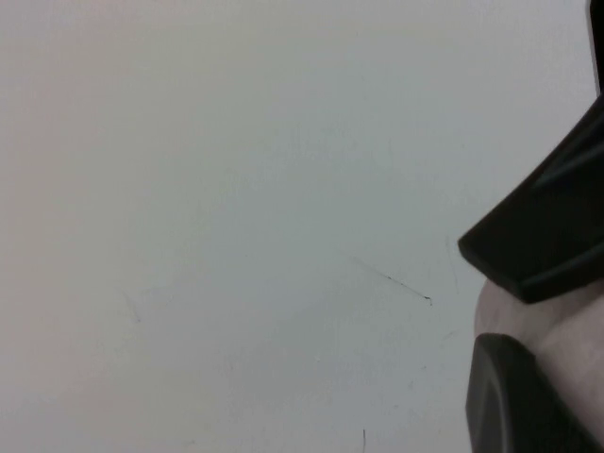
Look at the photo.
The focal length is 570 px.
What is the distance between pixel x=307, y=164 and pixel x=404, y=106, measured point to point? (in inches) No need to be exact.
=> 3 inches
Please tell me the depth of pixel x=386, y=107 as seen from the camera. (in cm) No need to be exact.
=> 37 centimeters
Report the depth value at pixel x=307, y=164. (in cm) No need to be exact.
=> 37 centimeters
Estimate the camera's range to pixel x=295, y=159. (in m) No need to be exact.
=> 0.37 meters
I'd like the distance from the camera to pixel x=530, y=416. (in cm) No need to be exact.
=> 8 centimeters
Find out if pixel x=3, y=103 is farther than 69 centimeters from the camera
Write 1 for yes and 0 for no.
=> 0
